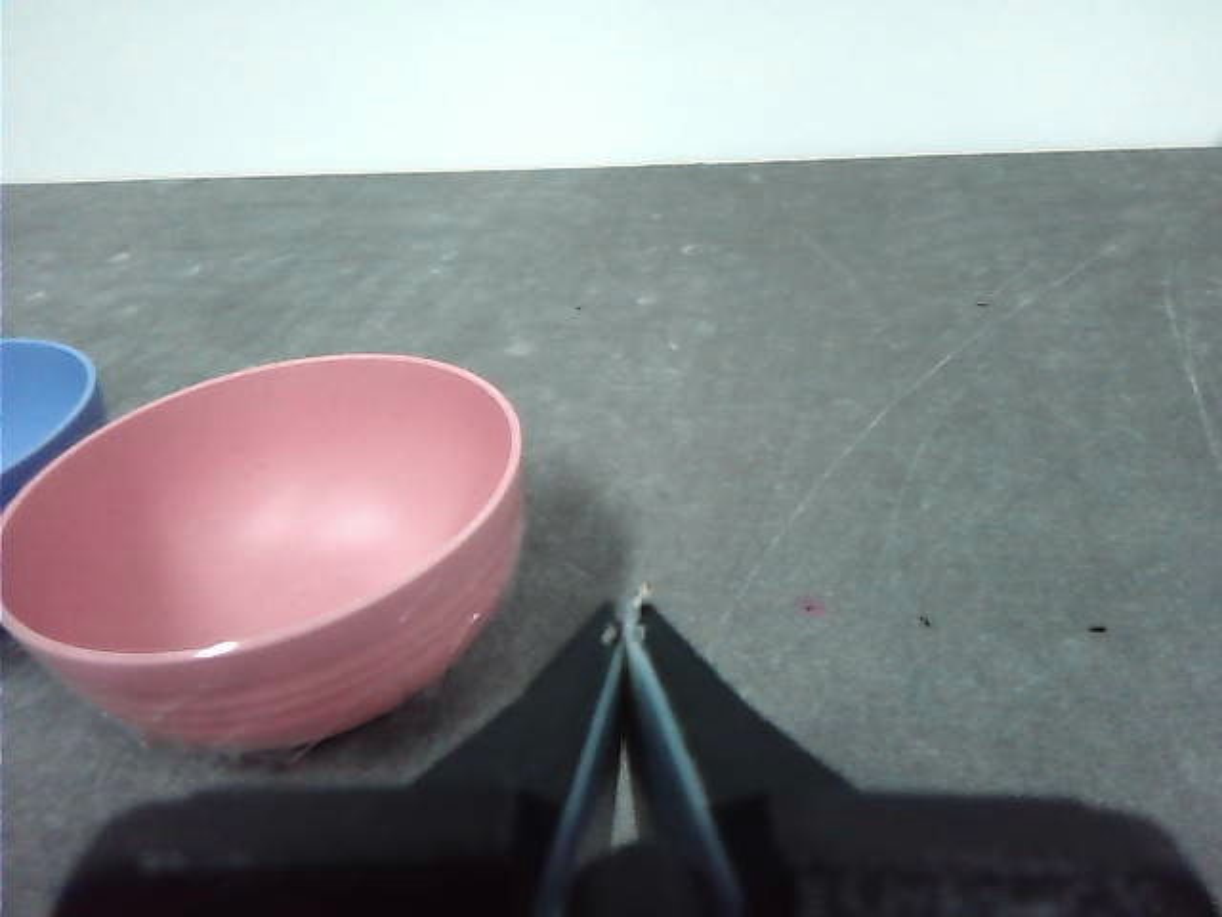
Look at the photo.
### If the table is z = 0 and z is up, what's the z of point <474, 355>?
0.0 centimetres.

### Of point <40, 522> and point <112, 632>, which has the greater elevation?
Point <40, 522>.

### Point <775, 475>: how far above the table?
0.0 centimetres.

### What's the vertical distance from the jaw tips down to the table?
11.6 centimetres.

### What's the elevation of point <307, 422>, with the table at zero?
5.1 centimetres.

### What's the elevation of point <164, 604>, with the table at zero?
2.3 centimetres.

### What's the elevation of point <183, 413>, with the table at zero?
6.7 centimetres.

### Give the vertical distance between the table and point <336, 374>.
6.7 centimetres.

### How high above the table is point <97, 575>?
4.4 centimetres.

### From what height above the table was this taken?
21.3 centimetres.

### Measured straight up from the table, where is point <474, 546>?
7.2 centimetres.

